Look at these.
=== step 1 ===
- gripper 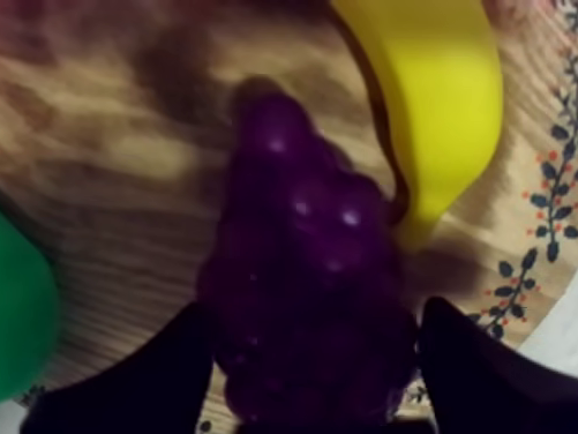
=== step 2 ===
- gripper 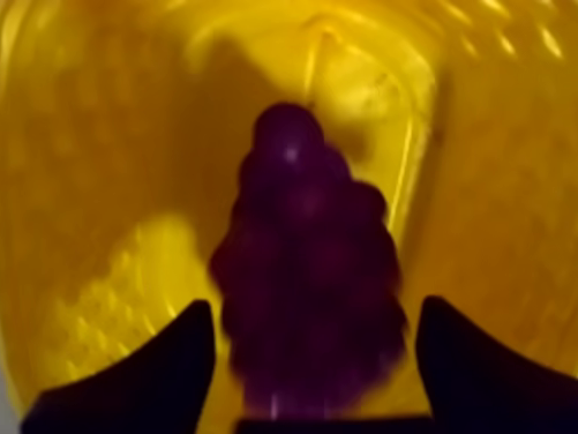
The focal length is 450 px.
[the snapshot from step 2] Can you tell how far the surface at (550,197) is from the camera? Depth: 0.136 m.
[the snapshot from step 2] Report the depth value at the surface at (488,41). I'd say 0.151 m.
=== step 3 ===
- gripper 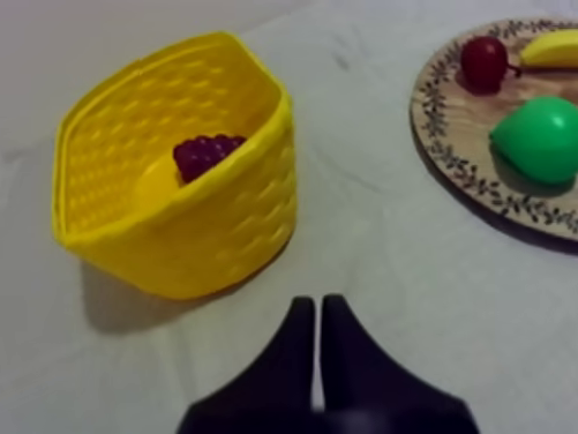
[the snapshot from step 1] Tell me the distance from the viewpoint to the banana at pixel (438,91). 0.103 m, roughly.
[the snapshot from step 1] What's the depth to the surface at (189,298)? 0.165 m.
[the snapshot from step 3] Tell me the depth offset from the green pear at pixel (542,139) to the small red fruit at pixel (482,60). The gap is 0.098 m.
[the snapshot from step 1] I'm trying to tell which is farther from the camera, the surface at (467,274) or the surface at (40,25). The surface at (467,274) is further away.
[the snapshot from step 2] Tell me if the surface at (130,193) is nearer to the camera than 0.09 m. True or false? false
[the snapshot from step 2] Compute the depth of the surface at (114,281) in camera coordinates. Close to 0.187 m.
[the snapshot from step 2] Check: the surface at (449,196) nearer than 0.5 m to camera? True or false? true
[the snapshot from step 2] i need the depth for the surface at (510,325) Estimated at 0.151 m.
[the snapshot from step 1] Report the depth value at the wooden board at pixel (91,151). Maybe 0.143 m.
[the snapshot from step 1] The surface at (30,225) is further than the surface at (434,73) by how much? The surface at (30,225) sits 0.053 m further back.
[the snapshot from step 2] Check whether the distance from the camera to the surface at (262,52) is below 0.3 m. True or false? true
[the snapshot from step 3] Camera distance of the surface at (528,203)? 0.297 m or so.
